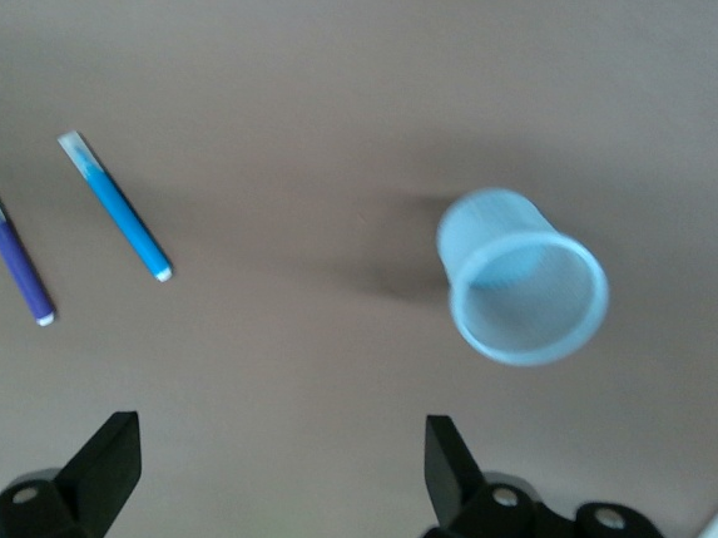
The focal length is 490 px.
At its longest, the pale blue cup located at (530, 291) measures roughly thirteen centimetres.
The breadth of the pale blue cup located at (530, 291) is about eight centimetres.
In this image, the depth of the pale blue cup located at (530, 291) is roughly thirty-seven centimetres.
